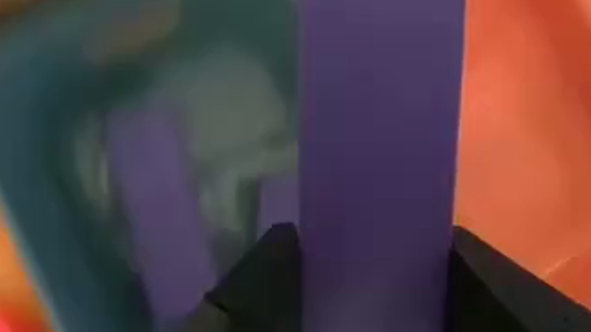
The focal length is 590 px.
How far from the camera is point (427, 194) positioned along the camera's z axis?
92 mm

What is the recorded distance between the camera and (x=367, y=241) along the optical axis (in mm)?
94

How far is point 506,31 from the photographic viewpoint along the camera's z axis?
0.245m

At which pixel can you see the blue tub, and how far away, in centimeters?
(124, 132), 21.9 centimeters

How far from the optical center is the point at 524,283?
77 millimetres

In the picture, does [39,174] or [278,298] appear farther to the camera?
[39,174]

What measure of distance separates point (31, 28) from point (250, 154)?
8.6cm

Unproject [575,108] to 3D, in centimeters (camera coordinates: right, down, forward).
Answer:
(11.8, -2.4, 24.2)

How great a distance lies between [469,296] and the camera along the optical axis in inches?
3.18

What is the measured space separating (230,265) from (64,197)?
0.063 metres

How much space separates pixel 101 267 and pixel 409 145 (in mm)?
151

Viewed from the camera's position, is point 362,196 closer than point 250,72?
Yes

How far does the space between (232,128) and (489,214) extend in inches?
4.13

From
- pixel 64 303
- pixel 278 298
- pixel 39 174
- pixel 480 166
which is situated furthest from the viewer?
pixel 480 166

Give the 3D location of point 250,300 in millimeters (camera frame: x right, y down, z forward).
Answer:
(-6, 17, 75)

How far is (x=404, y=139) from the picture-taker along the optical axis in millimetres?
91

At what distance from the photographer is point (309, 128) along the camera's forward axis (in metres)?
0.092

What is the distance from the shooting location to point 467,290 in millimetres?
82
